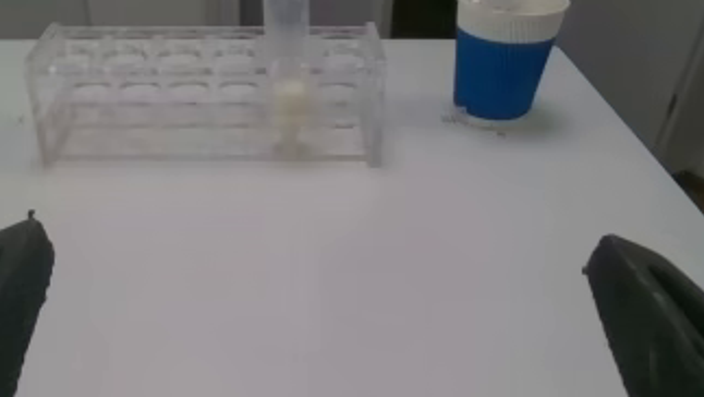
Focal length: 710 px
est. distance the white-pigment test tube located at (284, 33) to the spot at pixel (689, 238) ... 28.2 cm
the spot at pixel (284, 29) camera range ... 48.1 cm
the spot at pixel (624, 169) to the spot at pixel (208, 232) dist ... 29.3 cm
